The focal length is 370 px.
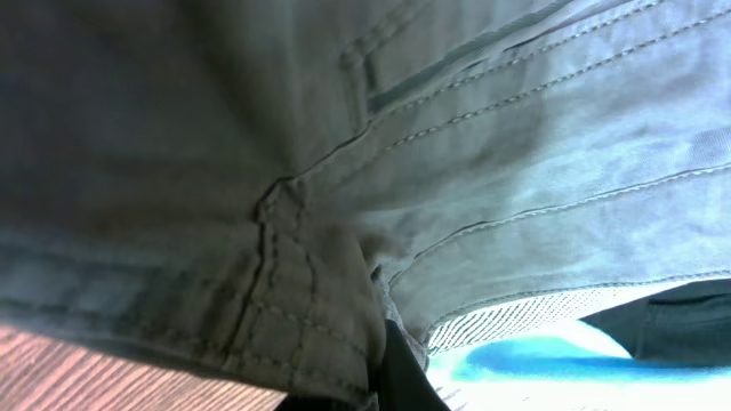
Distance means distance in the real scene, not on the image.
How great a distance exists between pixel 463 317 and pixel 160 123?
0.125m

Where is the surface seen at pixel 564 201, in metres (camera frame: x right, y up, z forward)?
(0.070, 0.001, 0.127)

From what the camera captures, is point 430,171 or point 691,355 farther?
point 691,355

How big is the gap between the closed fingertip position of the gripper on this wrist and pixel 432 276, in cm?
5.0

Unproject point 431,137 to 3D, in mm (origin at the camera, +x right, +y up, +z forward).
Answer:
(22, 21, 120)

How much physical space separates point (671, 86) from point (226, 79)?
0.133m

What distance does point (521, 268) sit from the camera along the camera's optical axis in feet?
0.440

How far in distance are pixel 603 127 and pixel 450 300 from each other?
0.256ft

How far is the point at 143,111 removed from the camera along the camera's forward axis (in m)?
0.112

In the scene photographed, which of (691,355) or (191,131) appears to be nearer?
(191,131)

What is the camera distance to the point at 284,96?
0.385 feet

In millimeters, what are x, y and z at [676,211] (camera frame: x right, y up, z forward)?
(105, -3, 122)

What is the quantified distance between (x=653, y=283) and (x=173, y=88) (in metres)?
0.177

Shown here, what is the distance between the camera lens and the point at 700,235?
0.123 m

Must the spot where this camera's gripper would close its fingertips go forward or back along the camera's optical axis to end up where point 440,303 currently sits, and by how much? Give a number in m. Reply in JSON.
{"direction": "forward", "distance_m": 0.045}

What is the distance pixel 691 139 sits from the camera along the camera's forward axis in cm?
11.3

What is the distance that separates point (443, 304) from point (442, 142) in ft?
0.201

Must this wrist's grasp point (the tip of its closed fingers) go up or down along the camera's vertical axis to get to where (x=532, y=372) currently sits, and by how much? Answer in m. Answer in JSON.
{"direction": "down", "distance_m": 0.039}

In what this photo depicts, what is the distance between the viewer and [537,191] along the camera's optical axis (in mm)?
126

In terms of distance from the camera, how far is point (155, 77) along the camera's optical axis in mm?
110

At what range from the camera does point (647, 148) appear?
0.384 ft

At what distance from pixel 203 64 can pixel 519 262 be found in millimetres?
124

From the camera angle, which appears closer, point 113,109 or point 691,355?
point 113,109

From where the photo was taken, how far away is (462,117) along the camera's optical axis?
118 mm

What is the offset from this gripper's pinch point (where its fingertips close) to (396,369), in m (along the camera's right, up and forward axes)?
(0.006, 0.005, -0.029)
